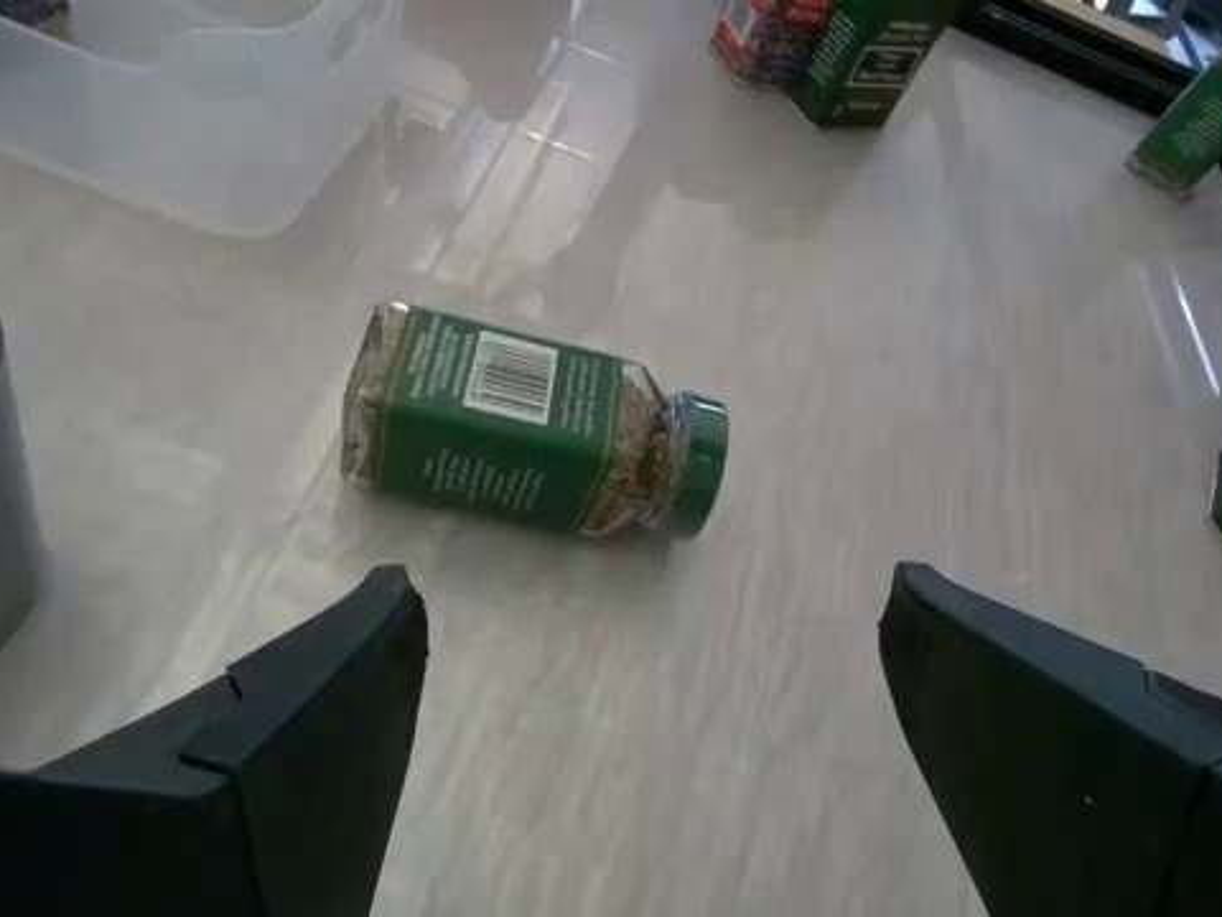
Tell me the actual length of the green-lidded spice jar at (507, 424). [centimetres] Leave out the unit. 10.7
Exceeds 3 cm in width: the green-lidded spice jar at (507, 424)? Yep
